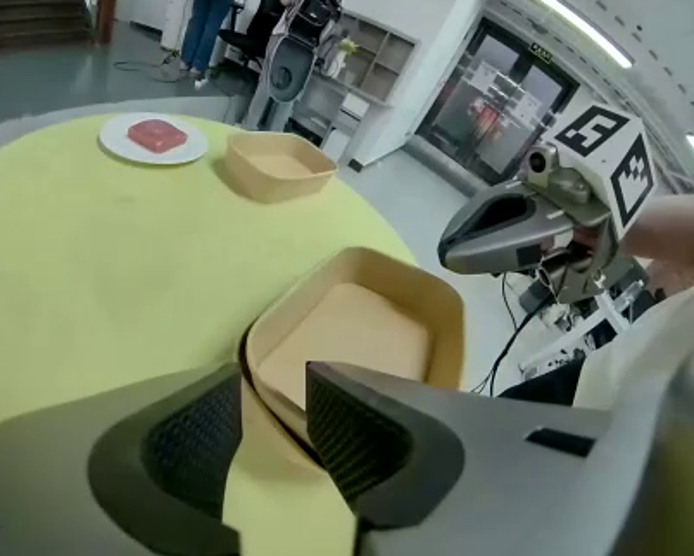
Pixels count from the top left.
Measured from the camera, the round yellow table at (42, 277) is 4 inches away.
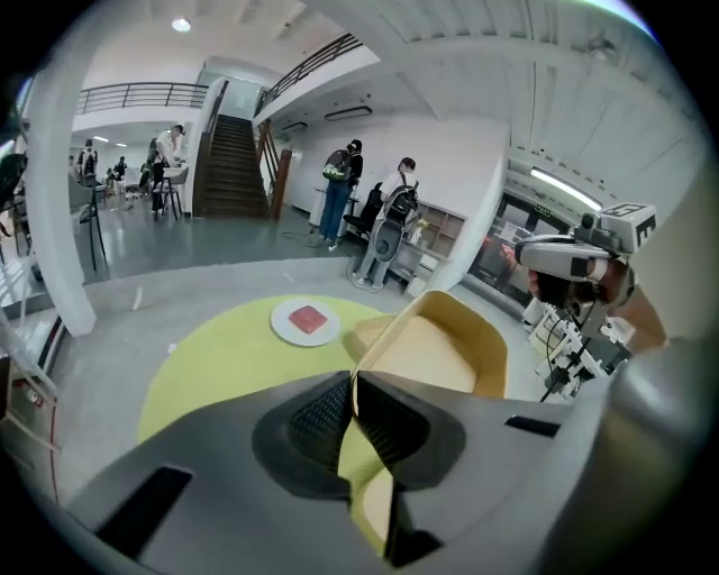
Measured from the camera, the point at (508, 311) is 123 inches away.
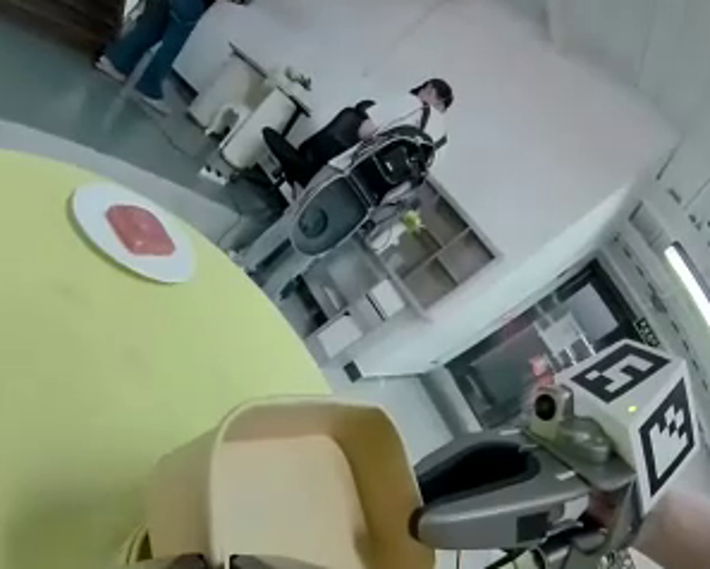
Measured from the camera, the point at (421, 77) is 110 inches away.
